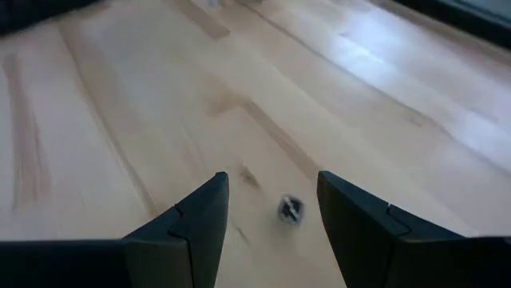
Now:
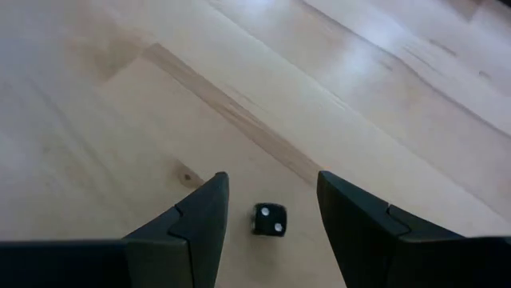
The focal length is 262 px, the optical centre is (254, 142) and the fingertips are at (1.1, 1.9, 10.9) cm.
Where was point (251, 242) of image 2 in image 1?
[277, 225]
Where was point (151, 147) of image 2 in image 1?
[232, 156]
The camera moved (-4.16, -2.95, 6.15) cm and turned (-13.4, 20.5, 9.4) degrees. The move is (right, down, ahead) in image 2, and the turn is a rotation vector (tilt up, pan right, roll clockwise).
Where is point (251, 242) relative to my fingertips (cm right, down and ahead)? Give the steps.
Match in image 1: (277, 225)
Lens distortion: small
Corrected for the turn = (277, 225) rotated by (13.4, -20.5, -9.4) degrees = (191, 165)
Parallax in y = 165 - 242 = -77 px
Pixels from centre = 165 - 142 = 23 px
Depth = (focal length × move down - pixels from centre × move ahead) / parallax = (262 × (-2.95) - 23 × 6.15) / (-77) = (-772.9 - 141.45) / (-77) = -914.35 / (-77) = 11.9 cm
Right of the camera = (x - centre x) × depth / focal length = (251 - 254) × 11.9 / 262 = -0.1 cm
Down from the camera = (y - centre y) × depth / focal length = (242 - 142) × 11.9 / 262 = 4.5 cm
Offset = (right, down, depth) - fingertips = (-0.1, 4.5, 11.9) - (1.1, 1.9, 10.9) = (-1.2, 2.6, 1.0) cm
Between the fingers? no
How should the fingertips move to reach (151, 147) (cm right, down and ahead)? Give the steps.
Match in image 1: (232, 156)
Lens distortion: small
Corrected for the turn = (232, 156) rotated by (13.4, -20.5, -9.4) degrees = (127, 104)
Parallax in y = 104 - 147 = -43 px
Pixels from centre = 104 - 142 = -38 px
Depth = (focal length × move down - pixels from centre × move ahead) / parallax = (262 × (-2.95) - (-38) × 6.15) / (-43) = (-772.9 - (-233.7)) / (-43) = -539.2 / (-43) = 12.5 cm
Right of the camera = (x - centre x) × depth / focal length = (151 - 254) × 12.5 / 262 = -4.9 cm
Down from the camera = (y - centre y) × depth / focal length = (147 - 142) × 12.5 / 262 = 0.2 cm
Offset = (right, down, depth) - fingertips = (-4.9, 0.2, 12.5) - (1.1, 1.9, 10.9) = (-6.0, -1.7, 1.6) cm
Between the fingers? no
